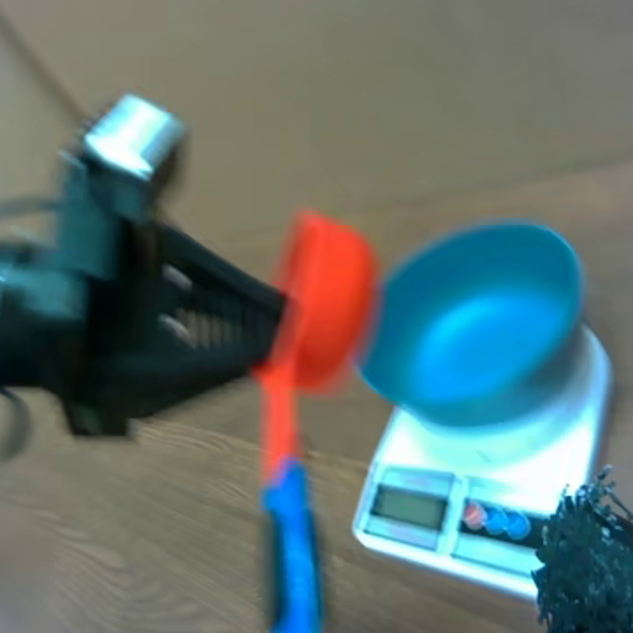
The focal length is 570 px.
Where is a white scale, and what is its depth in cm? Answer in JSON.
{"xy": [465, 484], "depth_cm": 39.5}
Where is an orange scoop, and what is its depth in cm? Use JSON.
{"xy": [327, 275], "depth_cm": 17.9}
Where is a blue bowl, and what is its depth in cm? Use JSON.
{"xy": [473, 343], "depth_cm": 45.6}
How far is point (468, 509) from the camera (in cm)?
38.2
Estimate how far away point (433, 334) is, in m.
0.479
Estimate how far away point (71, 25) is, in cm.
80.3
